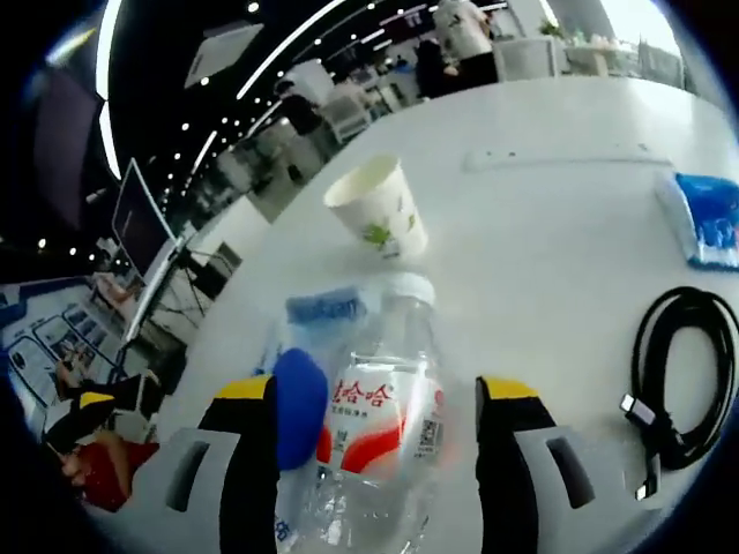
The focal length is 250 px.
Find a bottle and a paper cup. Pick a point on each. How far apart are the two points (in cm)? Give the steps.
Bottle: at (383, 427), depth ≈ 7.9 cm
Paper cup: at (371, 199), depth ≈ 16.3 cm
Gap in the image plane ≈ 10.9 cm
Depth gap = 16.3 − 7.9 = 8.4 cm
Straight-line distance = √(gap in the image plane² + depth gap²) = √(10.9² + 8.4²) = 13.8 cm
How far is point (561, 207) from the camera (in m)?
0.16
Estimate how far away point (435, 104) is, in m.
0.60
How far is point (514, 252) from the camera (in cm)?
16.0
